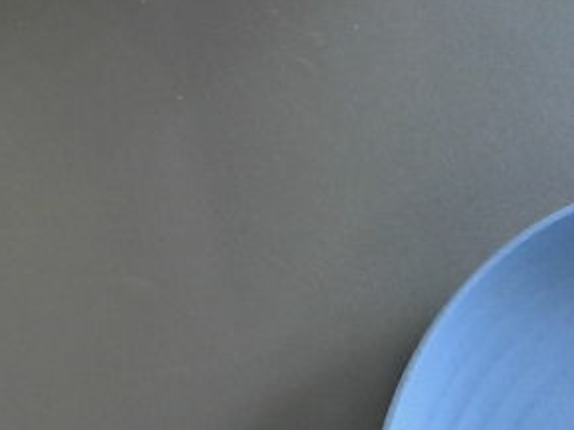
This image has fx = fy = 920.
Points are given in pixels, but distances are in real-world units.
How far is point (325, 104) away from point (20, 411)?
136 mm
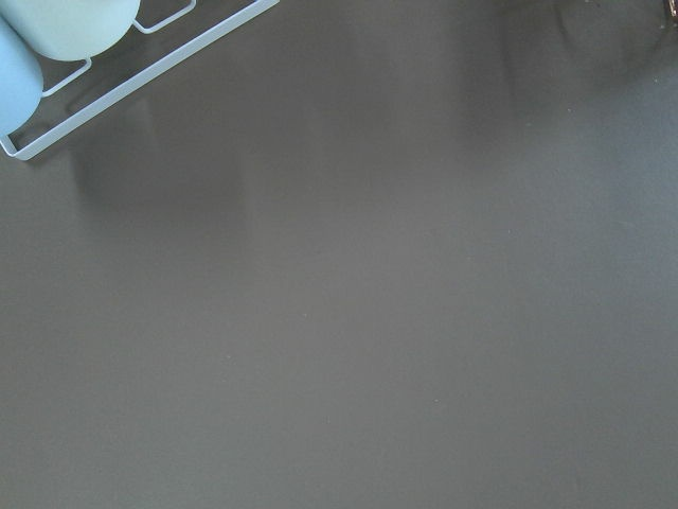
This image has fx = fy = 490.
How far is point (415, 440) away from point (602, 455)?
132 mm
